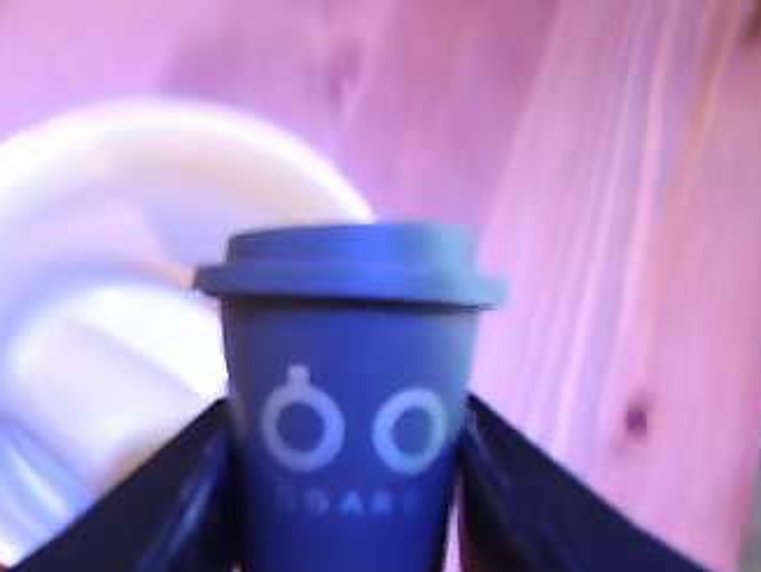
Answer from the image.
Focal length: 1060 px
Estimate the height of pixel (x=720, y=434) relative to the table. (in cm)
0.0 cm

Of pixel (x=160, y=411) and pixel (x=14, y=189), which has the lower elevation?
pixel (x=160, y=411)

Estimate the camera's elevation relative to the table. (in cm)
24.8 cm

